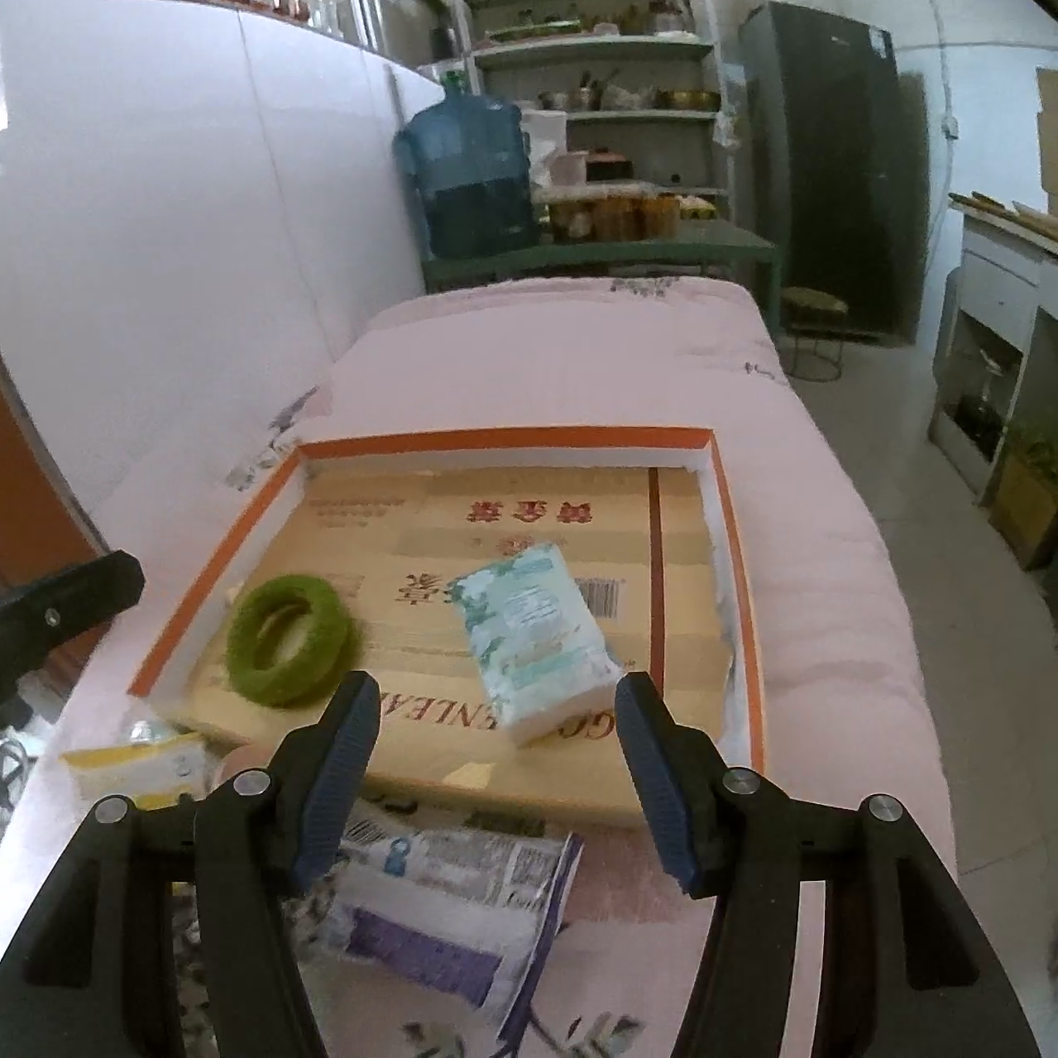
Input: If the photo were rotated 180 degrees, which side of the purple-white printed pack at (443, 910) would the yellow wipes pack at (137, 763) be on, left or right?
Output: right
Input: If the picture were mirrored horizontally, on which side of the purple-white printed pack at (443, 910) would the yellow wipes pack at (137, 763) show up, left or right?
Output: right
